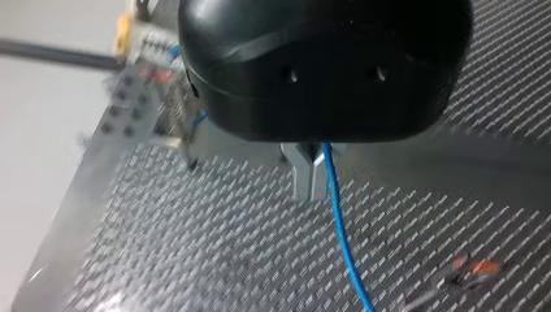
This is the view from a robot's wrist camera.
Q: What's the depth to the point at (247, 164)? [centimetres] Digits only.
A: 51.7
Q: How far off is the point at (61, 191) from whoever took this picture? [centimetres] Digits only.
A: 49.7
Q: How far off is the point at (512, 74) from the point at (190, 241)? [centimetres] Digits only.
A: 57.2
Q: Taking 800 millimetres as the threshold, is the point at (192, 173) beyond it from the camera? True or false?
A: False
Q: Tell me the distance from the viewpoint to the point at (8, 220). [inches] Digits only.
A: 18.6
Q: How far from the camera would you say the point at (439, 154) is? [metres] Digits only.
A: 0.548
